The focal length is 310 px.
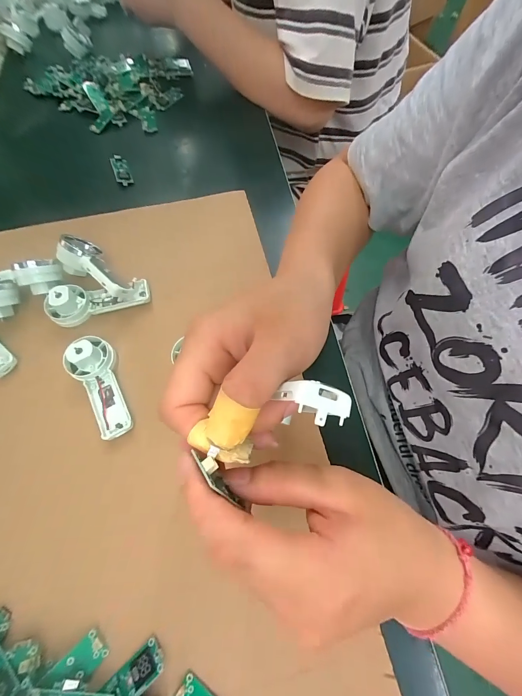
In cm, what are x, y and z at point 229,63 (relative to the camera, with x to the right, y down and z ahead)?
(-4.3, -38.8, 41.8)

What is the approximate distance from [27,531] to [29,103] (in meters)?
0.57

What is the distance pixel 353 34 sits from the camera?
1.215 ft

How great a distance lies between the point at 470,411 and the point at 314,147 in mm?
540

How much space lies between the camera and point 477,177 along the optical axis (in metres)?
0.19

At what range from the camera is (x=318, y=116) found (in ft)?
1.40

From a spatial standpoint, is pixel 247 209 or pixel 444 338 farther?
pixel 247 209

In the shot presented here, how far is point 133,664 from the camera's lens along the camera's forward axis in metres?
0.19

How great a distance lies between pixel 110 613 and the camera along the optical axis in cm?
20.5

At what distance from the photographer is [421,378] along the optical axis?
22.4 centimetres

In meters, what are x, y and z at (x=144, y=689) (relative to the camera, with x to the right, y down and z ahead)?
(-0.071, 0.207, 0.186)

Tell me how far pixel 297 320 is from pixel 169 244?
0.24 metres

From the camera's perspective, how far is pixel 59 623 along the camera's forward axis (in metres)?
0.20

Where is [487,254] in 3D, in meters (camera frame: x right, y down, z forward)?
(0.125, -0.052, 0.169)

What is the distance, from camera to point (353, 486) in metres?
0.14

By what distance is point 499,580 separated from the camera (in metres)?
0.18

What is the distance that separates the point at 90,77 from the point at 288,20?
0.29 metres

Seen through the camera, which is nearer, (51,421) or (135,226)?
(51,421)

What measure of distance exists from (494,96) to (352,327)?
8.85 inches

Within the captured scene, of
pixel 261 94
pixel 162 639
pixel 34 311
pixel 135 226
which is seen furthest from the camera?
pixel 261 94

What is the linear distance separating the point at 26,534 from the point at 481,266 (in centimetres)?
35.5

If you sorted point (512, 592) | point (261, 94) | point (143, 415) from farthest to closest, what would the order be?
point (261, 94) → point (143, 415) → point (512, 592)

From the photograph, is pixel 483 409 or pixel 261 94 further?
pixel 261 94
